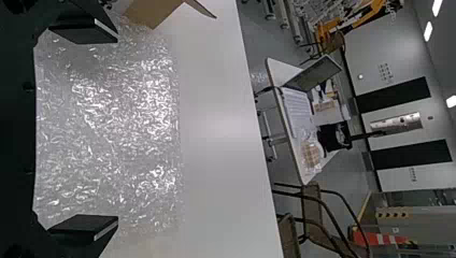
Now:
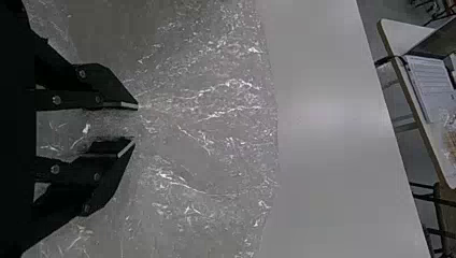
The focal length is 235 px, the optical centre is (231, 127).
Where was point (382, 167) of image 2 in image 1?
[251, 166]
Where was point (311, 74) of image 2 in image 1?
[206, 100]
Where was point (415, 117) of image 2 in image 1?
[286, 133]
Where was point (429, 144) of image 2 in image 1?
[293, 153]
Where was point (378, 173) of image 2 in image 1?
[247, 170]
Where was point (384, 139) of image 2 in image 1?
[254, 147]
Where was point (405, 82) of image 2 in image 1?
[281, 107]
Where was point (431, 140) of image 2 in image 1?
[294, 150]
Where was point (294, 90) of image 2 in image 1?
[193, 111]
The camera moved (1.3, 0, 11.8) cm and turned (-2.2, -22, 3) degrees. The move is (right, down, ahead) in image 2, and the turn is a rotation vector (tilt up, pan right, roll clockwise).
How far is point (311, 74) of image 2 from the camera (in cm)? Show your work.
In image 1: (206, 100)
Lens distortion: small
With the camera's turn undone = (206, 100) rotated by (2.2, 22, -3) degrees = (296, 89)
Disparity in x = 296 − 311 = -15 px
Pixels from centre = 296 − 231 = 65 px
Depth = (focal length × move right − pixels from centre × move ahead) ÷ disparity = (235 × 1.3 − 65 × 11.8) ÷ (-15) = (305.5 − 767) ÷ (-15) = -461.5 ÷ (-15) = 30.8 cm
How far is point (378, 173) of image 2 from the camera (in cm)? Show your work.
In image 1: (247, 170)
Lens distortion: small
With the camera's turn undone = (247, 170) rotated by (2.2, 22, -3) degrees = (347, 161)
Disparity in x = 347 − 378 = -31 px
Pixels from centre = 347 − 231 = 116 px
Depth = (focal length × move right − pixels from centre × move ahead) ÷ disparity = (235 × 1.3 − 116 × 11.8) ÷ (-31) = (305.5 − 1368.8) ÷ (-31) = -1063.3 ÷ (-31) = 34.3 cm
